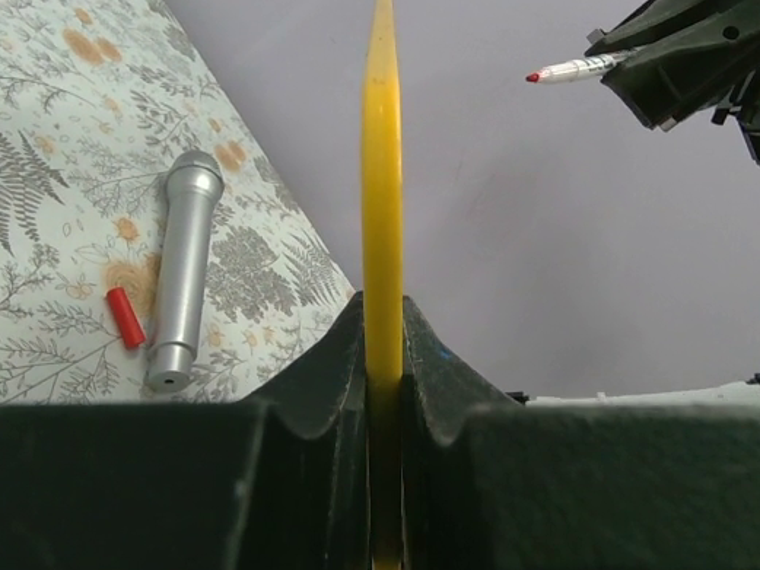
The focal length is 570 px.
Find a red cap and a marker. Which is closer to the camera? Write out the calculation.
Red cap: pixel (132, 333), depth ~ 36.4 cm
Marker: pixel (582, 69), depth ~ 26.9 cm
Compare the depths: 26.9 < 36.4
Answer: marker
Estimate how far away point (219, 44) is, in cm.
80.4
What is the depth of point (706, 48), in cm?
30.2
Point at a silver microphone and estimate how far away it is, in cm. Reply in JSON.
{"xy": [193, 180], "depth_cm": 48.3}
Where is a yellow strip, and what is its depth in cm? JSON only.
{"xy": [381, 146], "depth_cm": 8.4}
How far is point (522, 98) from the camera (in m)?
0.728
